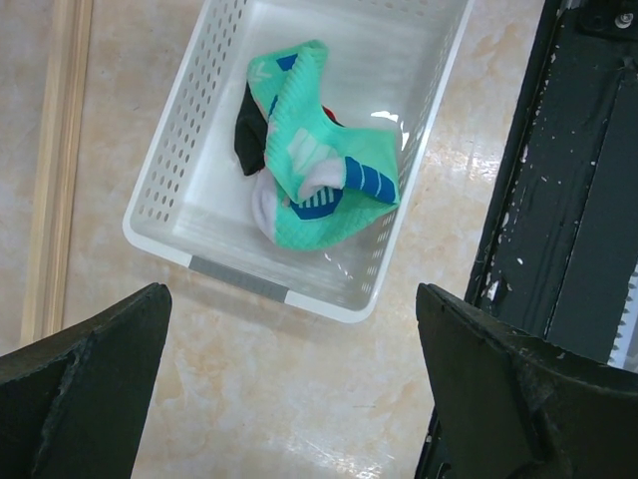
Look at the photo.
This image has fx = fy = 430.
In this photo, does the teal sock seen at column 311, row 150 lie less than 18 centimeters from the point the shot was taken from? no
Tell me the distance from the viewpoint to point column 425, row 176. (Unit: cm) The depth is 41.1 centimeters.
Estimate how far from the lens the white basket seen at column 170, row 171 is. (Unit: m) I'd say 0.375 meters.
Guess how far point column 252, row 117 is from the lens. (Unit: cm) That's 38.9 centimeters.
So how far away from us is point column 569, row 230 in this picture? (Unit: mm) 398 millimeters.
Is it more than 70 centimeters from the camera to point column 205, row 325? no
